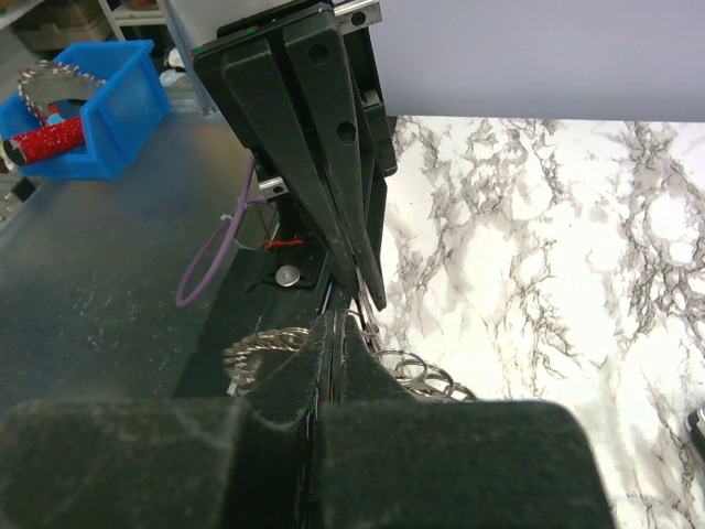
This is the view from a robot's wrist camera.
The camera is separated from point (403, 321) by 45.8 cm.
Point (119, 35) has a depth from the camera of 224.8 cm.
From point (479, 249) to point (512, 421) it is 49.2 cm.
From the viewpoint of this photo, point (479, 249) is 50.6 cm away.
